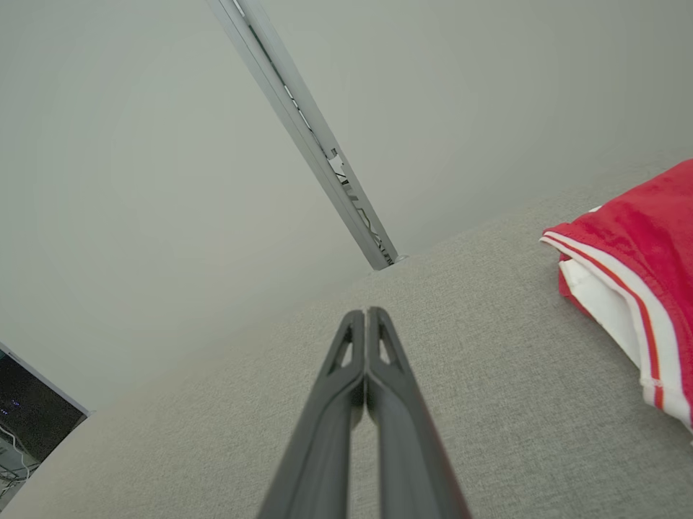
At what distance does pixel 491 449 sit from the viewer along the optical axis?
19.4 cm

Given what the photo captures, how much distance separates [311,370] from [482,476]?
0.644 feet

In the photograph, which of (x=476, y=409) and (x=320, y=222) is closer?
(x=476, y=409)

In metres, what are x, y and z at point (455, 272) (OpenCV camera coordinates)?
(0.112, 0.013, 0.362)

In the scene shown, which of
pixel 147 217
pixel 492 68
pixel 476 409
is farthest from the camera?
pixel 147 217

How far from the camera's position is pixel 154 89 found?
626 millimetres

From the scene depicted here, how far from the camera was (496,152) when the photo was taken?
65.5 centimetres

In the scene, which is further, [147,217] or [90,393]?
[90,393]

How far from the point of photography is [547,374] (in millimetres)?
212

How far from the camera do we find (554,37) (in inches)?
21.94

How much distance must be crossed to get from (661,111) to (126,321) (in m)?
1.200

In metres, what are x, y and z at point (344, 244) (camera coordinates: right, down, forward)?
(-0.004, -0.033, 0.764)

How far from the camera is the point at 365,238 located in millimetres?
756

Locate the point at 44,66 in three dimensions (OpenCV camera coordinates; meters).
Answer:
(-0.523, -0.334, 0.608)

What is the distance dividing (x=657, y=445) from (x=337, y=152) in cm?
61.7

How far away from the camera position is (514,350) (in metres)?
0.238

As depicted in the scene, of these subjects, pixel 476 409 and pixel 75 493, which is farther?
pixel 75 493

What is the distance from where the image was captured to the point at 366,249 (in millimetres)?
768

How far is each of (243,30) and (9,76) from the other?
1.401 ft

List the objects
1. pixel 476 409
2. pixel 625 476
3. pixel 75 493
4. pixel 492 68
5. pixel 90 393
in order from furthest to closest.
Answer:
1. pixel 90 393
2. pixel 492 68
3. pixel 75 493
4. pixel 476 409
5. pixel 625 476

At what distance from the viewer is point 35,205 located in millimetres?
729

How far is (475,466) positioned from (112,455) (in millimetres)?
476

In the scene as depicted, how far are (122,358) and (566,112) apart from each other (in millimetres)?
1141
